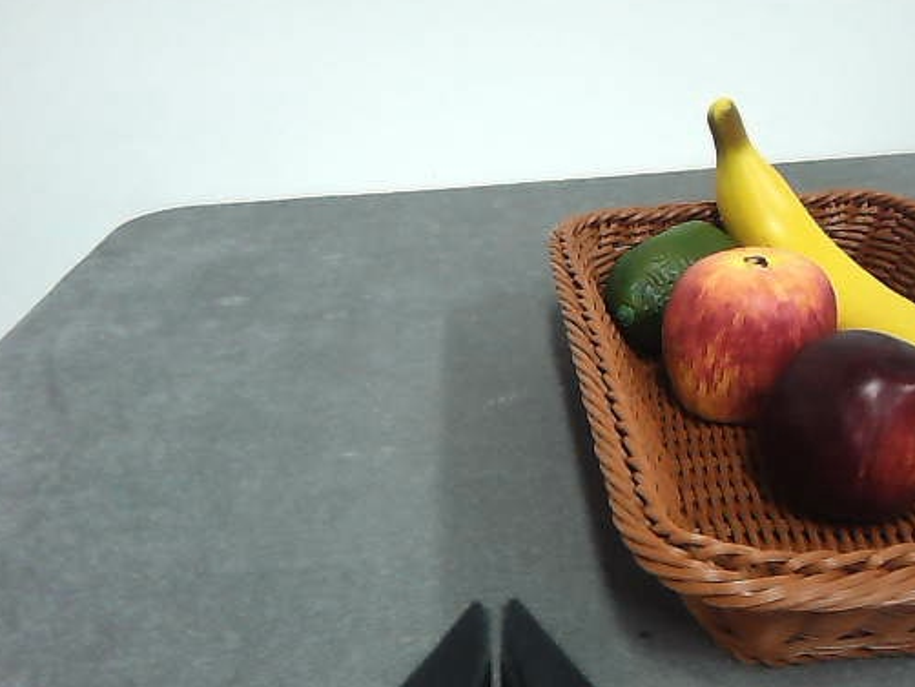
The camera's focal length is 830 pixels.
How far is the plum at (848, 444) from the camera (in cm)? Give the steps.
Real size ≈ 6.8 cm
Opposite edges: (823, 520), (884, 335)
Size in the image = sqrt((884 - 823)^2 + (520 - 335)^2) = 195 px
Distance = focal length * real size / size in the image = 830 * 6.8 / 195 = 28.9 cm
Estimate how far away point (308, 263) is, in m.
0.59
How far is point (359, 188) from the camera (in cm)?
70.1
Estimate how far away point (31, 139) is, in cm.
66.6
